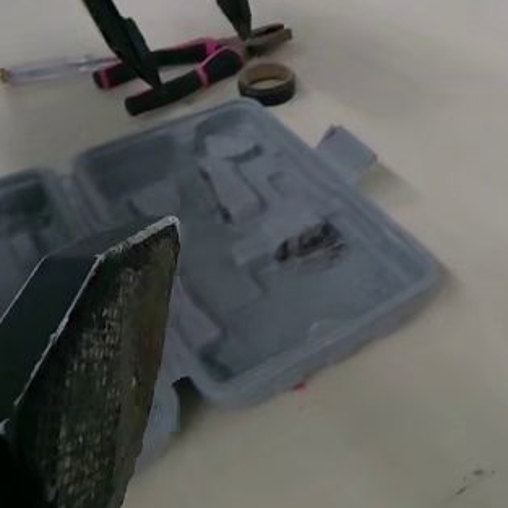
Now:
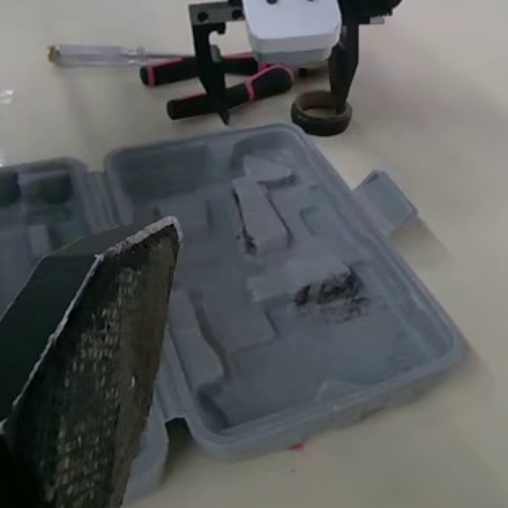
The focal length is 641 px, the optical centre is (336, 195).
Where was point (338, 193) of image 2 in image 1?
[301, 155]
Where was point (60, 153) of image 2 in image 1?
[29, 164]
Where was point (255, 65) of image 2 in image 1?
[204, 51]
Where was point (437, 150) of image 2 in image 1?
[391, 100]
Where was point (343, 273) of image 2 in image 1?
[317, 224]
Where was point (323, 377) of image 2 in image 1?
[314, 320]
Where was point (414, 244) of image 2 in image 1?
[381, 186]
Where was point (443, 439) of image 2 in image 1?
[434, 355]
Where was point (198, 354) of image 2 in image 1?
[193, 320]
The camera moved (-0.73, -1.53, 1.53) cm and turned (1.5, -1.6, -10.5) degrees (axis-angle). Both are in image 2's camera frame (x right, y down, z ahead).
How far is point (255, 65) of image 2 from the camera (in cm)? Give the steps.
In image 1: (204, 51)
Lens distortion: small
Corrected for the turn = (204, 51) rotated by (-1.5, 1.6, 10.5) degrees = (250, 49)
Shift in y = 49 − 65 = -16 px
Pixels from centre = 49 − 195 = -146 px
Depth = (focal length × move down − pixels from centre × move ahead) / shift = (641 × (-1.53) − (-146) × 1.53) / (-16) = (-980.73 − (-223.38)) / (-16) = -757.35 / (-16) = 47.3 cm
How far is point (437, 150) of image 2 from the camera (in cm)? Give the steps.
In image 1: (391, 100)
Lens distortion: small
Corrected for the turn = (391, 100) rotated by (-1.5, 1.6, 10.5) degrees = (424, 130)
Shift in y = 130 − 150 = -20 px
Pixels from centre = 130 − 195 = -65 px
Depth = (focal length × move down − pixels from centre × move ahead) / shift = (641 × (-1.53) − (-65) × 1.53) / (-20) = (-980.73 − (-99.45)) / (-20) = -881.28 / (-20) = 44.1 cm
